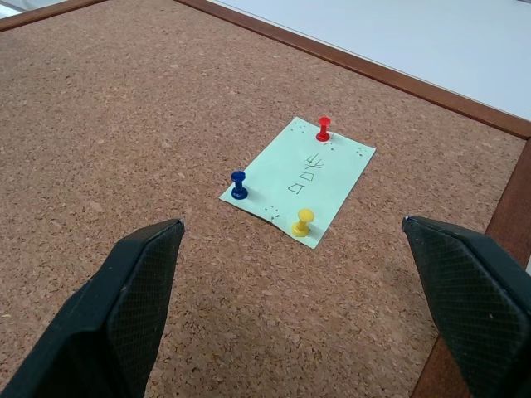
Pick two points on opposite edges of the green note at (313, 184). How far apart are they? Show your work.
True size: about 5.1 cm
Endpoints: (261, 151), (343, 203)
Size in the image = sqrt((343 - 261)^2 + (203 - 151)^2) = 97 px
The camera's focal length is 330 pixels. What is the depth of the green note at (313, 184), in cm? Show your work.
Depth = focal length * true size / size in the image = 330 * 5.1 / 97 = 17.4 cm
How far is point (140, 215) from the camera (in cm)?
14.5
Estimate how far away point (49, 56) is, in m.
0.234
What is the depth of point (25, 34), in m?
0.255
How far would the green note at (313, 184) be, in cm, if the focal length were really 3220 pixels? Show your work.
Depth = focal length * true size / size in the image = 3220 * 5.1 / 97 = 169.3 cm
